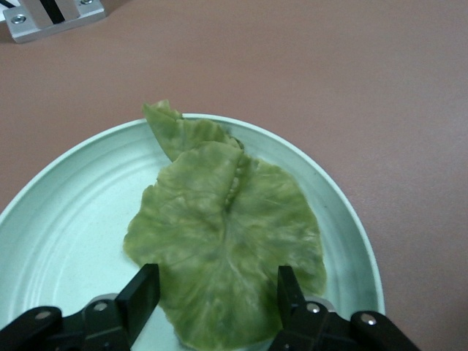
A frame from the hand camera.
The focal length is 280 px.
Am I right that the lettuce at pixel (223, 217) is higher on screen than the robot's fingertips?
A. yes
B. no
A.
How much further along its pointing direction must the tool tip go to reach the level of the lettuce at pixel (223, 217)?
0.007m
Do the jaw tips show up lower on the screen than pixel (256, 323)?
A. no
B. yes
A.
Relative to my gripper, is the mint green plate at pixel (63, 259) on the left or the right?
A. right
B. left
B.
